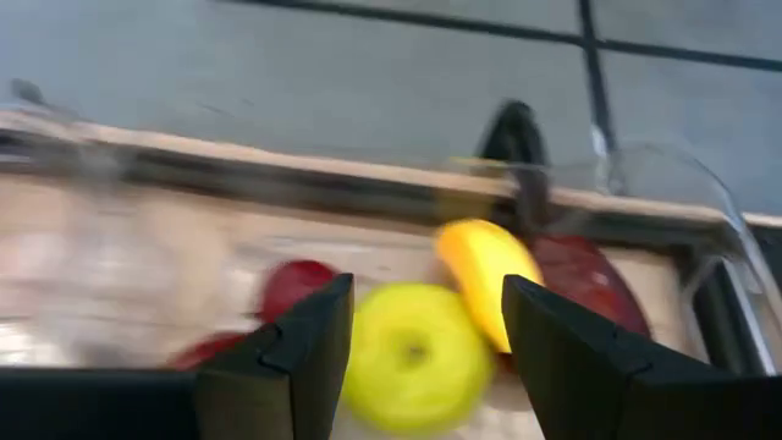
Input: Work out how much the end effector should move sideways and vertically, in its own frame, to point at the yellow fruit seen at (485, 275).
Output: To center the yellow fruit seen at (485, 275) on the tool axis, the gripper moves 3.0 cm right and 2.7 cm down.
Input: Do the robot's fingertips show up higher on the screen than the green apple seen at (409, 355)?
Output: Yes.
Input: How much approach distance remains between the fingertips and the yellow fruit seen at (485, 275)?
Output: Looks like 5.8 cm.
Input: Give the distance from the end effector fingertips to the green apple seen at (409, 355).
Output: Around 6.4 cm to the green apple seen at (409, 355).
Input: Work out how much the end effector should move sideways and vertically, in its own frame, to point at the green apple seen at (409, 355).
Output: To line the gripper up with the green apple seen at (409, 355) in its own frame, it should move 0.3 cm left and 5.2 cm down.
